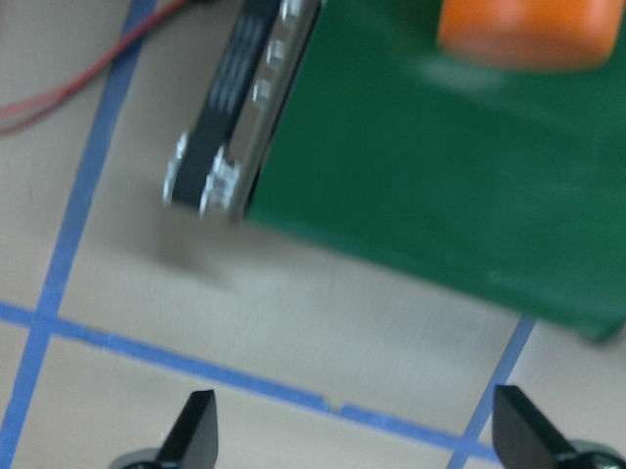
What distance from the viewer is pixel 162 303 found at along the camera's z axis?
9.03 inches

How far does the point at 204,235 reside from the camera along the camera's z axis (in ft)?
0.737

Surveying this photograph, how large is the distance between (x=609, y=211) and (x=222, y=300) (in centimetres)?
17.4

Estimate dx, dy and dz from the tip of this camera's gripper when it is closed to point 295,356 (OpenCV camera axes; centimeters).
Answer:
(-2.3, 0.7, 8.2)

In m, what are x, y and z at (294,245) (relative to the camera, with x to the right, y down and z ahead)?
(-0.010, 0.005, 0.230)

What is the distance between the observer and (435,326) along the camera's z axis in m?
0.248

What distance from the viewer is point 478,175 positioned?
160 millimetres

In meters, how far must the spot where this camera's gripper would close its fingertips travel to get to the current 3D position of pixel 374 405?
0.102

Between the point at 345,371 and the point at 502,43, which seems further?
the point at 345,371

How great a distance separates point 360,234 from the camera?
160 mm

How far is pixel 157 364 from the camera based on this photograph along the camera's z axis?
23.5cm

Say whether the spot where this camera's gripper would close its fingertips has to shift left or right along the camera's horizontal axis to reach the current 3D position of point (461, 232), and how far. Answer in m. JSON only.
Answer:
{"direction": "right", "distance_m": 0.040}

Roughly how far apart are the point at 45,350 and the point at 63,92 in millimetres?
127

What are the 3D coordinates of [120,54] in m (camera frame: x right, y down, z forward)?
(-0.088, -0.082, 0.204)

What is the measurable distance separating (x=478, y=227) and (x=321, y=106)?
0.232 feet

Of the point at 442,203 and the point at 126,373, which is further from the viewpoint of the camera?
the point at 126,373

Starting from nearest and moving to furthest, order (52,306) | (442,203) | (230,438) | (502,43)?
(502,43), (442,203), (52,306), (230,438)

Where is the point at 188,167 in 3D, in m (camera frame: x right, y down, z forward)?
(-0.042, -0.023, 0.152)

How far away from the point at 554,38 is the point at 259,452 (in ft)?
0.777

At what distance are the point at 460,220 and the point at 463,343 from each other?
114 millimetres

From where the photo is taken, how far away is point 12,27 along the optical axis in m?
0.198

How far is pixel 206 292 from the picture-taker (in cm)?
23.0

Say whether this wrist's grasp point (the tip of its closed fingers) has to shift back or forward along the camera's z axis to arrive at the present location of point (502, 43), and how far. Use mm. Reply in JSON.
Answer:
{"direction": "back", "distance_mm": 19}

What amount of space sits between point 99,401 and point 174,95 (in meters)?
0.161

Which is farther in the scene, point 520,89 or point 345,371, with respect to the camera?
point 345,371

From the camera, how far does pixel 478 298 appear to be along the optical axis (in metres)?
0.174

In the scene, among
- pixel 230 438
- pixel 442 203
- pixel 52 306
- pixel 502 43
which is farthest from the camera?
pixel 230 438
